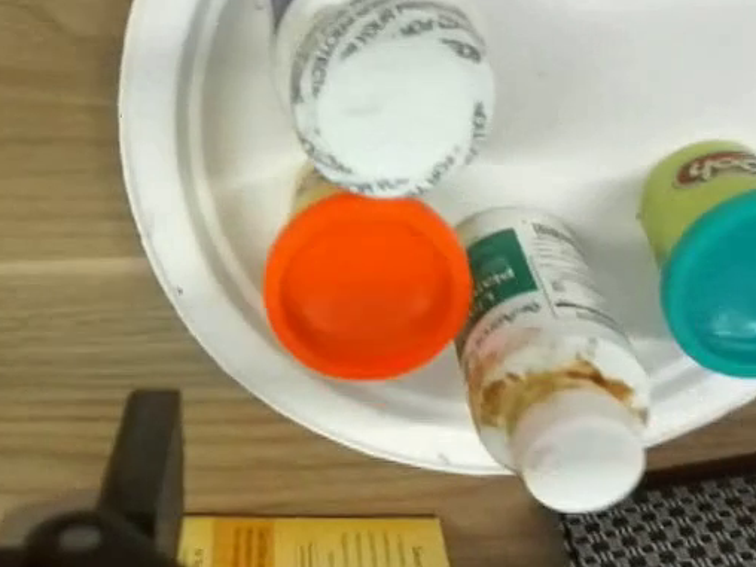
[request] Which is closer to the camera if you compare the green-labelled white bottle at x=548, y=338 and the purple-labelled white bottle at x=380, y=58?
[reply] purple-labelled white bottle
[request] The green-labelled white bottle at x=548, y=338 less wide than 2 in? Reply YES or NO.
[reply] YES.
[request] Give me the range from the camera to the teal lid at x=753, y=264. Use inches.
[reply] 10.5
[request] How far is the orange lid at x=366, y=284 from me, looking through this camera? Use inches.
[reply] 10.6
